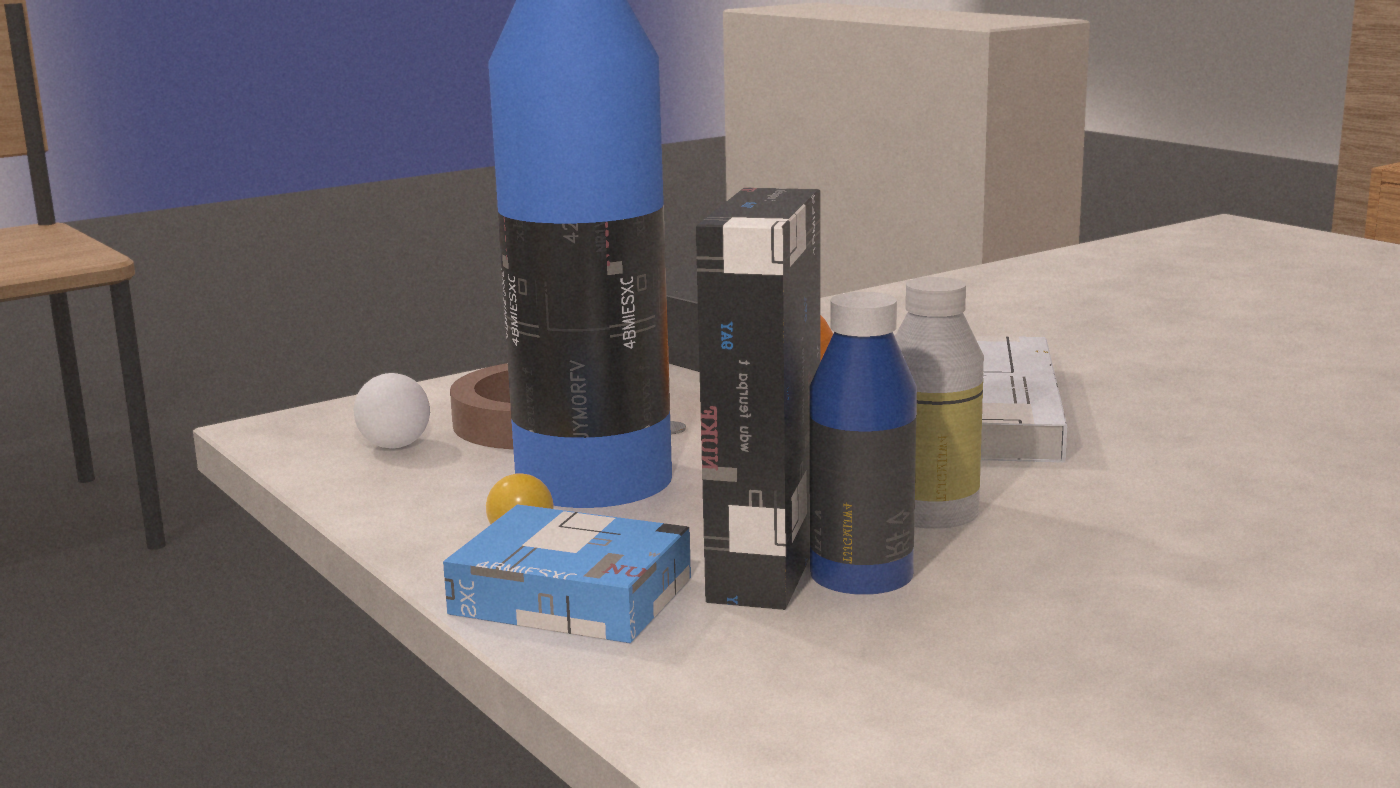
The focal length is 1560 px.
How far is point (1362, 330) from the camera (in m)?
1.128
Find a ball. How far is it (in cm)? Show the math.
Pixel: (391, 410)
Edges: (354, 410), (429, 410)
Apparent span = 429 - 354 = 75 px
Actual span ≈ 4.3 cm
Distance = focal length × actual span / apparent span = 1560 × 4.3 / 75 = 89.4 cm
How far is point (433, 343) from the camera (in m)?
3.557
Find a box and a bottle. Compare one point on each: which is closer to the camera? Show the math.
Box: pixel (569, 572), depth ≈ 69.2 cm
Bottle: pixel (944, 401), depth ≈ 77.9 cm
Compare the depths: 69.2 < 77.9
Closer to the camera: box
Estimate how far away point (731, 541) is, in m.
0.709
